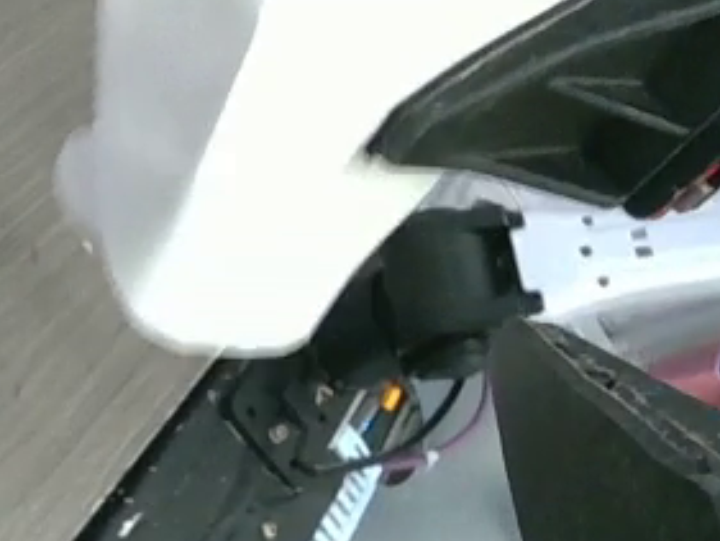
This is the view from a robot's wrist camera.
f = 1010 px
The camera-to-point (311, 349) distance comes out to 614 millimeters.
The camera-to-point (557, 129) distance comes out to 225 millimeters.
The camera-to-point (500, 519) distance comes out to 722 millimeters.
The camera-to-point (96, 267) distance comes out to 529 millimeters.
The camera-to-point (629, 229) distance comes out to 548 millimeters.
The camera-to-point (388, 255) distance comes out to 559 millimeters.
